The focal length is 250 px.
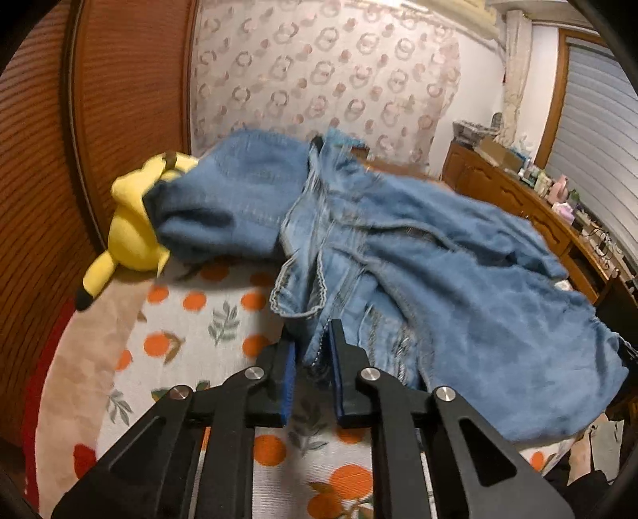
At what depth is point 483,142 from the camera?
1.443 m

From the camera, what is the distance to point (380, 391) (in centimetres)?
6.6

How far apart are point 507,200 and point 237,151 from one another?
1.723m

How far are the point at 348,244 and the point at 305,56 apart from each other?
77.47 inches

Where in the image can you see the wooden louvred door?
(36, 199)

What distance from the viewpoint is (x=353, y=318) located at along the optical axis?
17.7cm

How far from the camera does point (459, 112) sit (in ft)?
5.270

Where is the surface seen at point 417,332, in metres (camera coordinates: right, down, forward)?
(0.082, 0.050, 0.177)

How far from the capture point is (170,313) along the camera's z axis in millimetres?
171

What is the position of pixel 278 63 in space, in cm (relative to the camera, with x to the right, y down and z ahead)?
(-26.3, -158.4, 141.9)

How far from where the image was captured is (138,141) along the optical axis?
629 millimetres

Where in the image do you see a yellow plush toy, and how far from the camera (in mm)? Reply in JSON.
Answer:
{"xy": [132, 227], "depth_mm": 415}

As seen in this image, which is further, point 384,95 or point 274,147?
point 384,95

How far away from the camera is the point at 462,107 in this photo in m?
1.566

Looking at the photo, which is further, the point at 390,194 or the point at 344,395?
the point at 390,194

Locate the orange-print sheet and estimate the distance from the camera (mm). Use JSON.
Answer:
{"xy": [191, 327], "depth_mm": 166}

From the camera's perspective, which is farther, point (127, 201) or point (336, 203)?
point (127, 201)

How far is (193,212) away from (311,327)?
0.459 feet

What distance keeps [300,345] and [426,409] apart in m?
0.060

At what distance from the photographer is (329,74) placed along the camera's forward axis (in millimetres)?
1495
